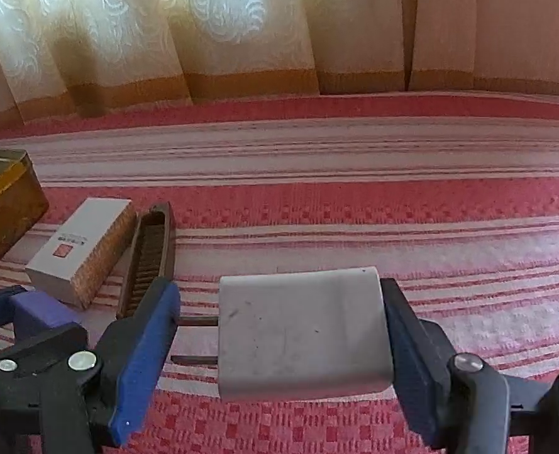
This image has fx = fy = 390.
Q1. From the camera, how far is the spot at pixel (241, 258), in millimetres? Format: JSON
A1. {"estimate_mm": 233}

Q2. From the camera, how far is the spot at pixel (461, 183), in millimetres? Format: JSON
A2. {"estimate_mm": 273}

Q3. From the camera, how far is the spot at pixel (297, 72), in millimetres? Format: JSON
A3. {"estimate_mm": 410}

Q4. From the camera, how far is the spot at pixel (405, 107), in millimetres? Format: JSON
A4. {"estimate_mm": 388}

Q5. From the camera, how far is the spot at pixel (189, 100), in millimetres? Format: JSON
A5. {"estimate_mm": 437}

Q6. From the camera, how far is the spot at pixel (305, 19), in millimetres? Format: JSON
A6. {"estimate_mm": 368}

